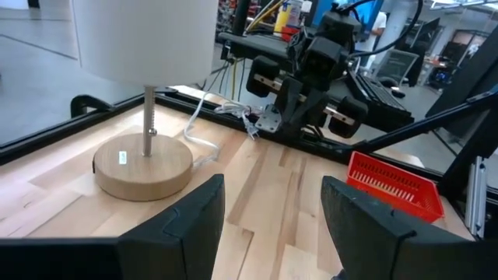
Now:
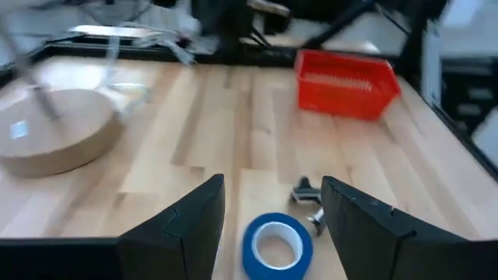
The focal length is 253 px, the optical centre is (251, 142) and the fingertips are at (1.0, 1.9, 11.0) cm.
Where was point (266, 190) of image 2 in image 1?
[306, 271]
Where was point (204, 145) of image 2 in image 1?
[256, 211]
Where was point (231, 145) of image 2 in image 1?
[279, 218]
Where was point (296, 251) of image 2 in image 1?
out of view
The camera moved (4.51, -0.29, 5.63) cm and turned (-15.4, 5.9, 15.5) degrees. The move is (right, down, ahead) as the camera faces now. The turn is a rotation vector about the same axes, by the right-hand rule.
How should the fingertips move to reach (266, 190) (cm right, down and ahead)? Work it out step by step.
Match in image 1: (306, 271)
Lens distortion: small
Corrected for the turn = (306, 271) rotated by (15.4, -5.9, -15.5) degrees = (296, 179)
Parallax in x = 296 - 266 = 30 px
Pixels from centre = 296 - 251 = 45 px
Depth = (focal length * move right - pixels from centre * move ahead) / parallax = (253 * 4.51 - 45 * 5.63) / 30 = (1141.03 - 253.35) / 30 = 887.68 / 30 = 29.6 cm
Right of the camera = (x - centre x) * depth / focal length = (266 - 251) * 29.6 / 253 = 1.8 cm
Down from the camera = (y - centre y) * depth / focal length = (190 - 142) * 29.6 / 253 = 5.6 cm
Offset = (right, down, depth) - fingertips = (1.8, 5.6, 29.6) - (1.0, 1.9, 11.0) = (0.8, 3.7, 18.6) cm
Is that point where the fingertips would close? no
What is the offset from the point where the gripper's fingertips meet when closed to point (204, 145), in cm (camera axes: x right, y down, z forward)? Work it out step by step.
Match in image 1: (256, 211)
Lens distortion: small
Corrected for the turn = (256, 211) rotated by (15.4, -5.9, -15.5) degrees = (239, 142)
Parallax in x = 239 - 204 = 35 px
Pixels from centre = 239 - 251 = -12 px
Depth = (focal length * move right - pixels from centre * move ahead) / parallax = (253 * 4.51 - (-12) * 5.63) / 35 = (1141.03 - (-67.56)) / 35 = 1208.59 / 35 = 34.5 cm
Right of the camera = (x - centre x) * depth / focal length = (204 - 251) * 34.5 / 253 = -6.4 cm
Down from the camera = (y - centre y) * depth / focal length = (145 - 142) * 34.5 / 253 = 0.4 cm
Offset = (right, down, depth) - fingertips = (-6.4, 0.4, 34.5) - (1.0, 1.9, 11.0) = (-7.4, -1.5, 23.5) cm
Is that point where the fingertips would close? no
